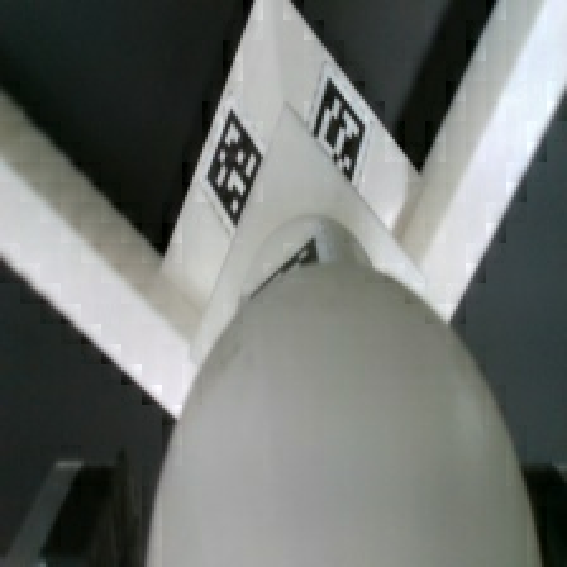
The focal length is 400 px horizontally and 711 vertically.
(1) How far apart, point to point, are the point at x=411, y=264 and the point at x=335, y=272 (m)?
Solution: Around 0.072 m, point to point.
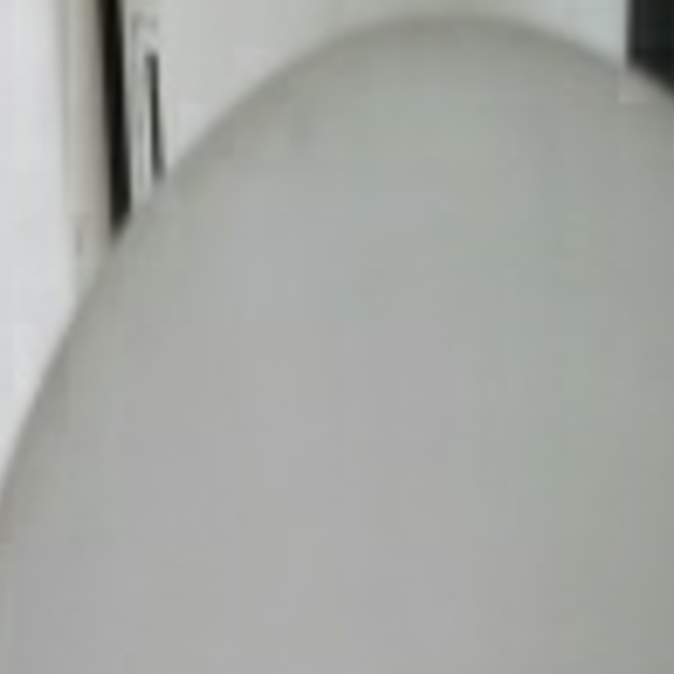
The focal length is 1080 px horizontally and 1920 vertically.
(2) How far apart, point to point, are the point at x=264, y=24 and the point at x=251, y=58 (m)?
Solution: Around 0.003 m, point to point.
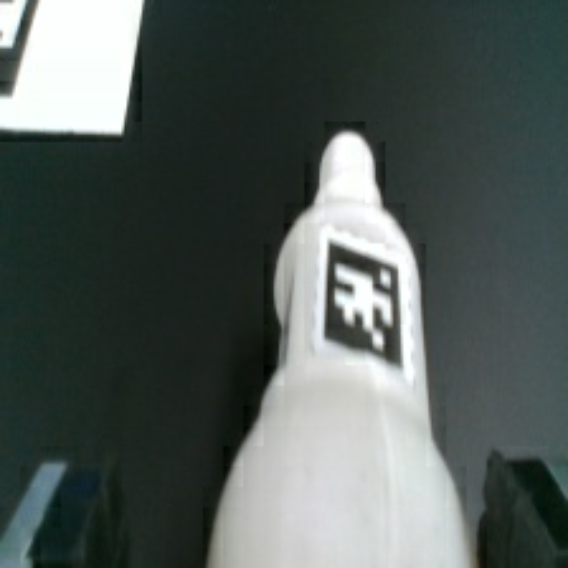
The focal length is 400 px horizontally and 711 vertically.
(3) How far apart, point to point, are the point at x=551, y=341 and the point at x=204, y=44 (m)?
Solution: Around 0.162 m, point to point.
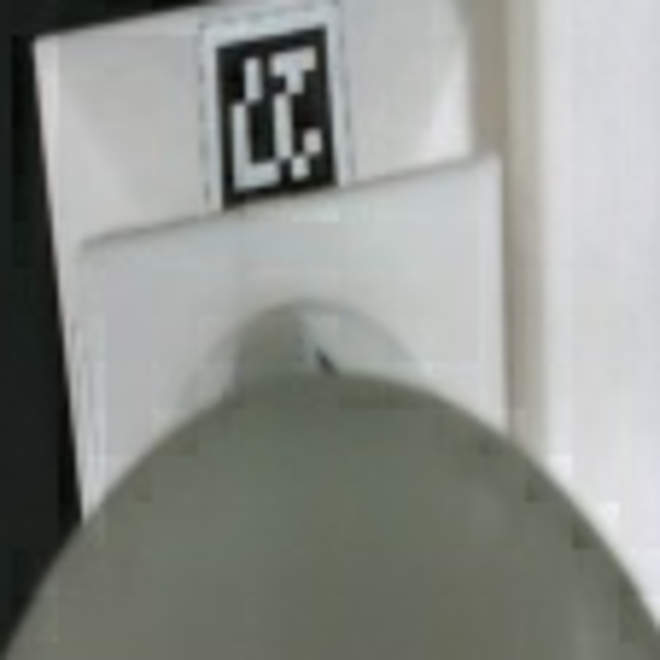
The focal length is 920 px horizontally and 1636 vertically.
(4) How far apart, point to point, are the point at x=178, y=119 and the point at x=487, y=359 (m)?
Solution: Around 0.067 m, point to point.
